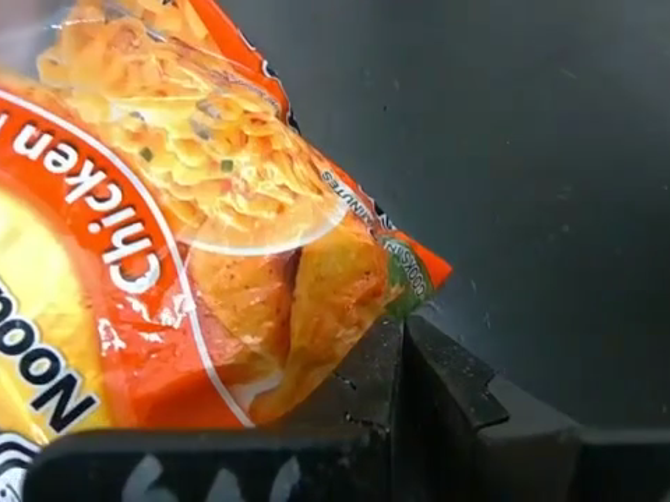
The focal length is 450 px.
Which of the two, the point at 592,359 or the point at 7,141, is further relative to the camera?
the point at 592,359

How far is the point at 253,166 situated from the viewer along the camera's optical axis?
97 millimetres

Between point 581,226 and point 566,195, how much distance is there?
0.034 feet

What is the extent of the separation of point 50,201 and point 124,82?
0.099 ft

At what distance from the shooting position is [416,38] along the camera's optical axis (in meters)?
0.149

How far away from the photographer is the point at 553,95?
5.58 inches

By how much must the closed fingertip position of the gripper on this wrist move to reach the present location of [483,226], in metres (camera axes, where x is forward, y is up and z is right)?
(0.021, 0.027, 0.027)

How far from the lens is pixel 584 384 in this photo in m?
0.116

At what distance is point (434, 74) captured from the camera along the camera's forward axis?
145 millimetres

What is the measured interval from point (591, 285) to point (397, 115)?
76 millimetres

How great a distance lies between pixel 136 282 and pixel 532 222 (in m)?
0.105

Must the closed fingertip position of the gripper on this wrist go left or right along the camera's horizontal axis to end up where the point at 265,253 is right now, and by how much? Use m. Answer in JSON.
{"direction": "left", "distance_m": 0.030}

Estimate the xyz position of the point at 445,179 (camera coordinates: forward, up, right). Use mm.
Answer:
(134, 21, 33)

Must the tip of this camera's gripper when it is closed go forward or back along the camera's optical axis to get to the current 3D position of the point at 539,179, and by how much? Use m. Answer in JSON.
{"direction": "forward", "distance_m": 0.025}

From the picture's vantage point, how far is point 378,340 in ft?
0.289

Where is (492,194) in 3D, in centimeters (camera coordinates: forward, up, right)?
(13.2, 1.7, 4.7)

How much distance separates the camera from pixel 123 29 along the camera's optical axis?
10.6 cm

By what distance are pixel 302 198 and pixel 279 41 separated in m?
0.078

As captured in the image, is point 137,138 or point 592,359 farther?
point 592,359

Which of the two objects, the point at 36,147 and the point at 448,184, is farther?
the point at 448,184

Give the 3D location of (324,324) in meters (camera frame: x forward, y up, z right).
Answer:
(0.096, -0.015, -0.002)

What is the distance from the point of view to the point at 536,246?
0.418 feet

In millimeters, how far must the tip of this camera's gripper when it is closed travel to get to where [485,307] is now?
29

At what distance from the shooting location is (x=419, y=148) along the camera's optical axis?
137 millimetres

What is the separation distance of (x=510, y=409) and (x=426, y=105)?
0.105m
